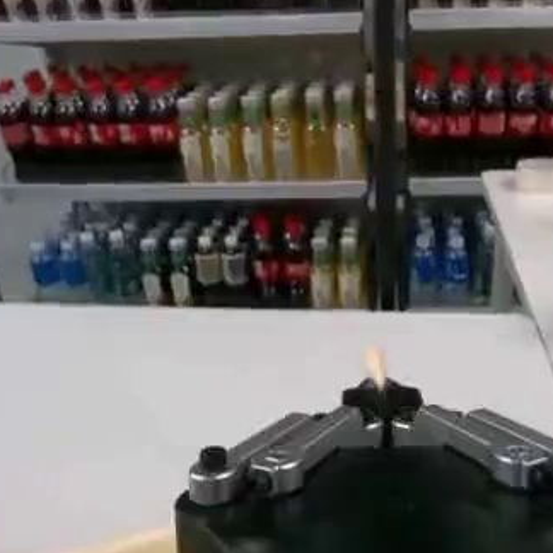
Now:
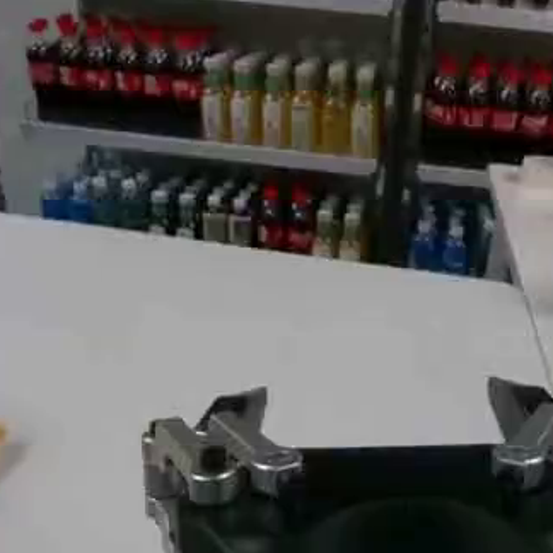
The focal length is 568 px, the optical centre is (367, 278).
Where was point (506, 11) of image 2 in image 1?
[479, 11]
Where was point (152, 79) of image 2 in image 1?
[127, 127]
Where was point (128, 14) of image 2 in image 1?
[97, 62]
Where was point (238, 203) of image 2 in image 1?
[229, 242]
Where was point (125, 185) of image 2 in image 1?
[113, 237]
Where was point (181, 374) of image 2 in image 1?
[168, 481]
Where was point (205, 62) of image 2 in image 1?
[179, 103]
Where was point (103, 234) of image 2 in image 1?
[80, 313]
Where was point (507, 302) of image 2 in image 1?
[519, 339]
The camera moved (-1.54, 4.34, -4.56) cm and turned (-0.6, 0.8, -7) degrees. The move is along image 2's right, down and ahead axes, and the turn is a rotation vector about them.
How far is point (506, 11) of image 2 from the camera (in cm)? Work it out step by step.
Same point in image 1: (479, 11)
Lens distortion: small
Without the rotation = (479, 11) rotated by (0.6, -0.8, 7) degrees = (503, 20)
Disparity in y = 20 − 11 = 9 px, too small to triangulate
Depth by eye ≈ 122.2 cm
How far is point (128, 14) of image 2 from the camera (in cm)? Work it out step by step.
Same point in image 1: (97, 62)
Lens distortion: small
Without the rotation = (97, 62) rotated by (0.6, -0.8, 7) degrees = (115, 22)
Disparity in x = 115 − 128 = -13 px
Pixels from centre = 115 − 367 = -252 px
Depth = (focal length × move right − pixels from centre × move ahead) ÷ disparity = (568 × (-1.54) − (-252) × (-4.56)) ÷ (-13) = (-874.72 − 1149.12) ÷ (-13) = -2023.84 ÷ (-13) = 155.7 cm
